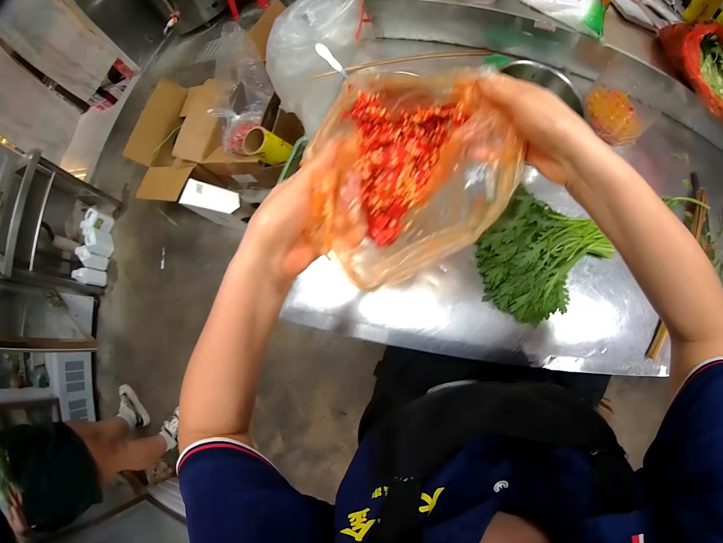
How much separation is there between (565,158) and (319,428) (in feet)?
3.968

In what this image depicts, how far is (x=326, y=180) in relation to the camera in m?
0.227

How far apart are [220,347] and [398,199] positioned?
19.0cm

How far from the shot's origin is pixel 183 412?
23.6cm

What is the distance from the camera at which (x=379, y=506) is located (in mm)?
172

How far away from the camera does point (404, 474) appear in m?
0.194

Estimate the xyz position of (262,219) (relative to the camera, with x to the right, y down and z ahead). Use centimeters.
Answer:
(-7.4, -3.8, 22.0)

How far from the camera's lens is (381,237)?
0.860ft

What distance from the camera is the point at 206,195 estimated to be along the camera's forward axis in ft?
3.448

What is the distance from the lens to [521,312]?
36.9 centimetres

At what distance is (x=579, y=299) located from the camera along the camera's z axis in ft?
1.545

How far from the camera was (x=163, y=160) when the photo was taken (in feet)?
3.699

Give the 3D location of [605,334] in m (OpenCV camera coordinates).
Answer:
(0.397, 0.108, 0.385)

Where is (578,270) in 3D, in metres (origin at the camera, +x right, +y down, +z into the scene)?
(0.333, 0.000, 0.393)

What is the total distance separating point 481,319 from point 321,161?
0.307 meters
